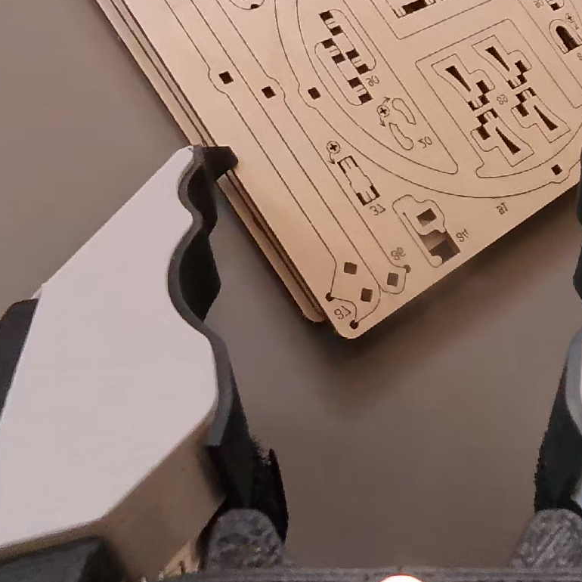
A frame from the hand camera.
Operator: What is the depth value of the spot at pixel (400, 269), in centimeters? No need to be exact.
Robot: roughly 15 cm
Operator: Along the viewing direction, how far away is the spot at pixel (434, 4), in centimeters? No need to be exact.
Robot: roughly 17 cm
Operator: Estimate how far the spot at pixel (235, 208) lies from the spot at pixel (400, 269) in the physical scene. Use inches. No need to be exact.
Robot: roughly 2 in
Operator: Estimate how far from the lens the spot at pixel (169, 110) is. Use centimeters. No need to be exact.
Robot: roughly 16 cm
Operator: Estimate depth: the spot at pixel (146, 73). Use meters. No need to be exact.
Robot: roughly 0.16 m
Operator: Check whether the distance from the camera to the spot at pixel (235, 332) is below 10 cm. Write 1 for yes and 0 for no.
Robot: 0
